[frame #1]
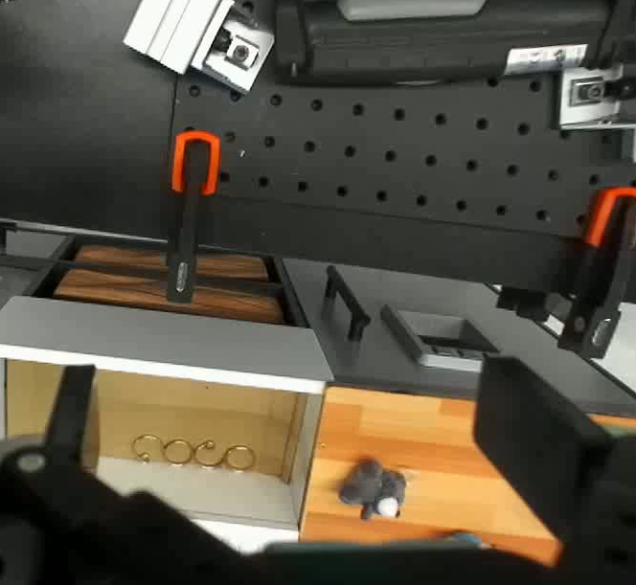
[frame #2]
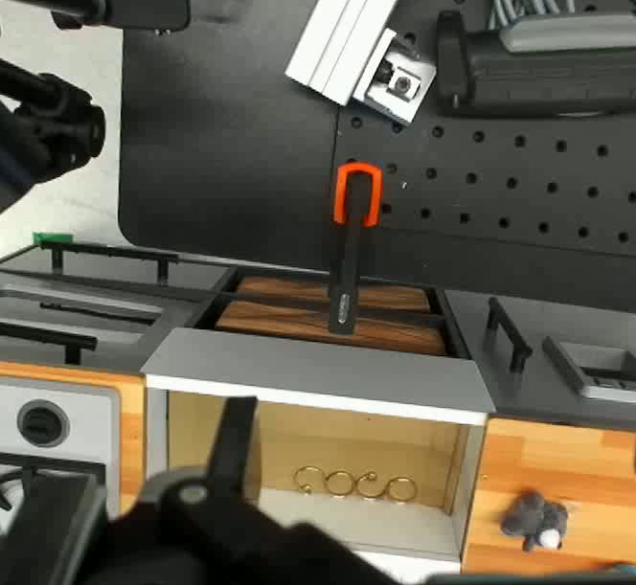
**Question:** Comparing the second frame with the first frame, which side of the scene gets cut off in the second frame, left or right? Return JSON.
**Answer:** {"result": "right"}

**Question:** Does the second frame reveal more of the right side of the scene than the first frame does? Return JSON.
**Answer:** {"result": "no"}

